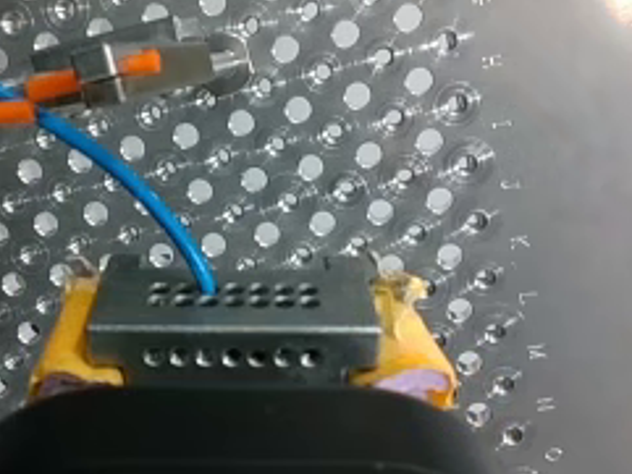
> i need the depth for the spot at pixel [596, 409]
In mm, please. No need to be exact. Tell me briefly.
From the viewpoint of this photo, the spot at pixel [596, 409] is 288 millimeters away.
> So is the spot at pixel [386, 64] further from the camera than 400 millimeters, would you say?
nope
> Range to the spot at pixel [397, 35]? In mm, please. No need to be exact. Tell me briefly.
Along the camera's viewing axis, the spot at pixel [397, 35] is 261 millimeters out.
> Find the distance between the spot at pixel [452, 11] and the camera. In mm, please. No need to be exact. Tell me briefly.
The camera sees the spot at pixel [452, 11] at a depth of 258 millimeters.
> Is the spot at pixel [504, 155] less than 100 millimeters away from where the picture was taken?
nope
> The spot at pixel [457, 24]: less than 140 millimeters from camera?
nope
> What's the distance from my viewpoint to the spot at pixel [415, 189]? In mm, please. No need to be exact. Tell me briefly.
In this image, the depth of the spot at pixel [415, 189] is roughly 273 millimeters.
